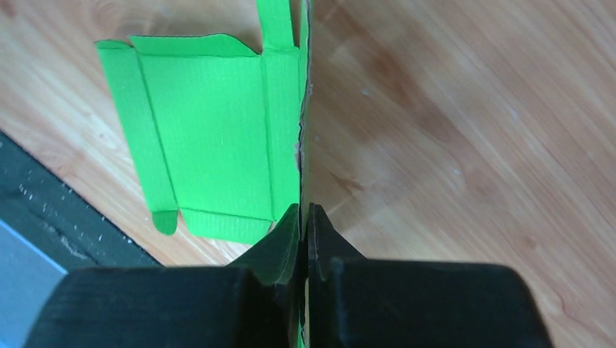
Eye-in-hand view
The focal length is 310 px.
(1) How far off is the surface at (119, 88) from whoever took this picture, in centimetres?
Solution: 20.2 centimetres
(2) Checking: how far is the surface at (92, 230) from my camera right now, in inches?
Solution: 11.8 inches
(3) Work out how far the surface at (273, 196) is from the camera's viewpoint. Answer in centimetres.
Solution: 21.8 centimetres
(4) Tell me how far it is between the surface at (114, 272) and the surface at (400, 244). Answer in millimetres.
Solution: 199 millimetres
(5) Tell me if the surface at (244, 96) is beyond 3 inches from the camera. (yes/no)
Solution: yes
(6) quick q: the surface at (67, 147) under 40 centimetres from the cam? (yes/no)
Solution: yes
